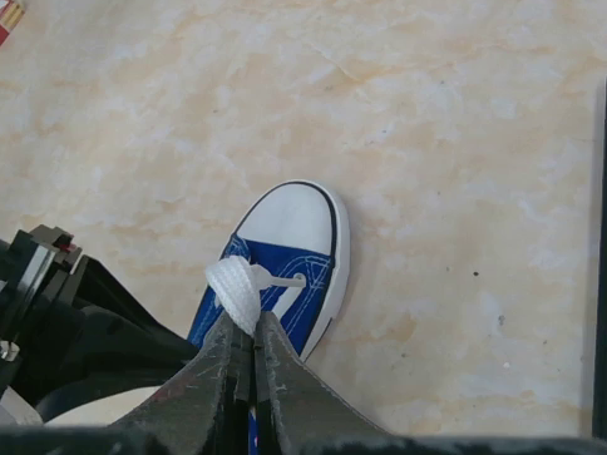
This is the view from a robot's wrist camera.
**Relative to the gripper, how far over to the left or right is the sneaker @ (290, 238)? Use inches.**
0.8 inches to the right.

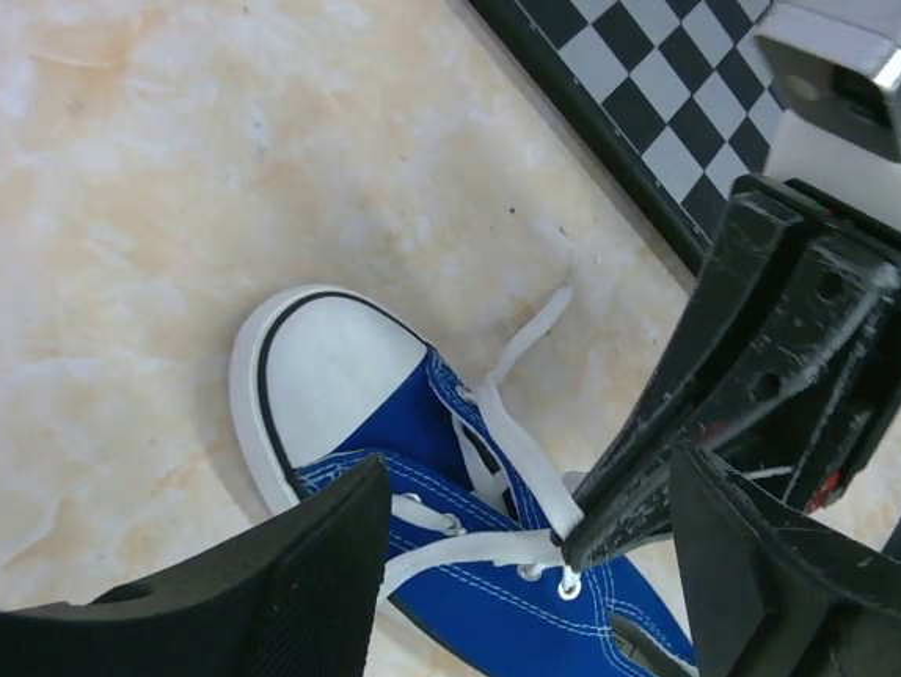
**Relative to the gripper, how far over to the left or right is the shoe @ (349, 393)? Use inches.**
2.7 inches to the left.

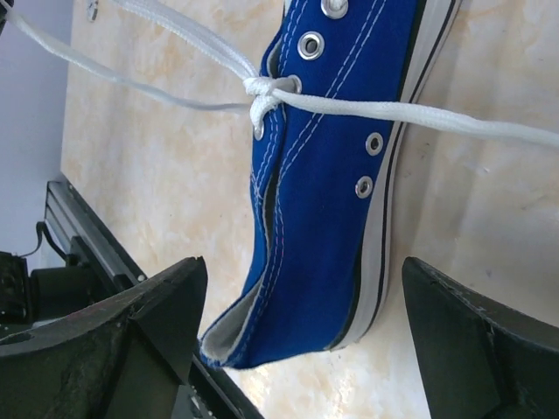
**Relative to the gripper, how far over to the left or right is the sneaker @ (353, 50)? Use inches.**
0.8 inches to the right.

